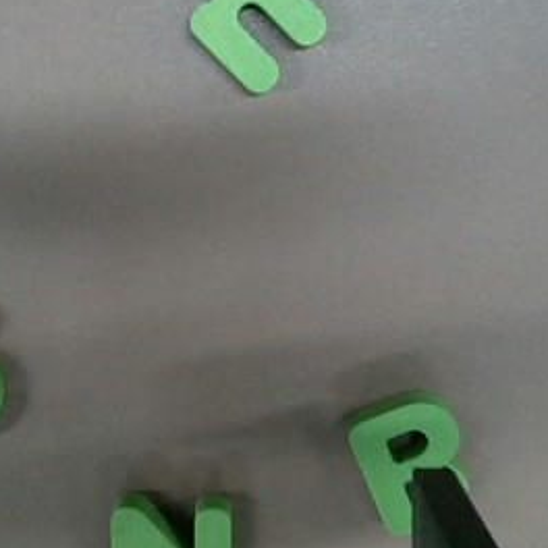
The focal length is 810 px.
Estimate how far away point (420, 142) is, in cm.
18.4
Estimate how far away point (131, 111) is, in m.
0.184
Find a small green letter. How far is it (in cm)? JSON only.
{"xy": [407, 432], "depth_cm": 19.5}
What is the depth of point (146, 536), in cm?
19.4
